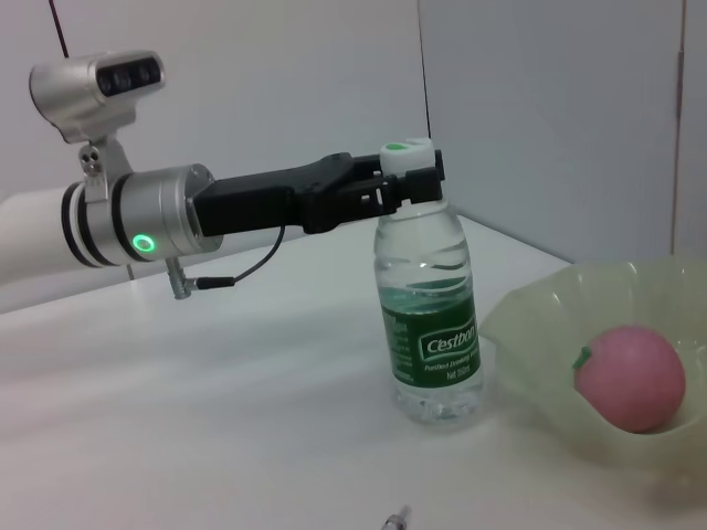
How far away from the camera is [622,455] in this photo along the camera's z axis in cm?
37.9

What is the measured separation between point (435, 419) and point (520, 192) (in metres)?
0.346

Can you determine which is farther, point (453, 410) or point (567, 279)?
point (567, 279)

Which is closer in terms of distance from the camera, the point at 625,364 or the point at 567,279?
the point at 625,364

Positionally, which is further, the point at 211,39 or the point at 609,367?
the point at 211,39

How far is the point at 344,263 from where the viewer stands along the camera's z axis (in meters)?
0.740

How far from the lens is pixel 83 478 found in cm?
44.2

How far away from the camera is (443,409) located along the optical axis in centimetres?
43.9

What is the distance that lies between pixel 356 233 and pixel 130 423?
0.405 m

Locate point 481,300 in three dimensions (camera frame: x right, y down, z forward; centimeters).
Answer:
(11.0, 3.1, 61.2)

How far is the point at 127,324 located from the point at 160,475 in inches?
10.22

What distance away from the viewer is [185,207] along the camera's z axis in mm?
410

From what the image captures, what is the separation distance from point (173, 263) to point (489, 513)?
0.869 ft

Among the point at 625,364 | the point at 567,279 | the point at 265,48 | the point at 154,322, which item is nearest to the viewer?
the point at 625,364

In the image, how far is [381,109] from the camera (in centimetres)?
83.9

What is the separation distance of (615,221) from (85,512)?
1.544 feet

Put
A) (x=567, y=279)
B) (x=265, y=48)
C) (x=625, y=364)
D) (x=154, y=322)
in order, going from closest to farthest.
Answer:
1. (x=625, y=364)
2. (x=567, y=279)
3. (x=154, y=322)
4. (x=265, y=48)

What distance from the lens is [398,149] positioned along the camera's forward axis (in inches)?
15.65

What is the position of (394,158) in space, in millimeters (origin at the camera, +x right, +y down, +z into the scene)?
(20, -64, 392)

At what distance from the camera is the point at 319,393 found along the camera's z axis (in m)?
0.501

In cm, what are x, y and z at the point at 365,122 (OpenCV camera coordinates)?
(0.5, -18.1, 83.6)

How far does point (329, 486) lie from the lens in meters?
0.405

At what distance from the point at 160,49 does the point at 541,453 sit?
56.4cm
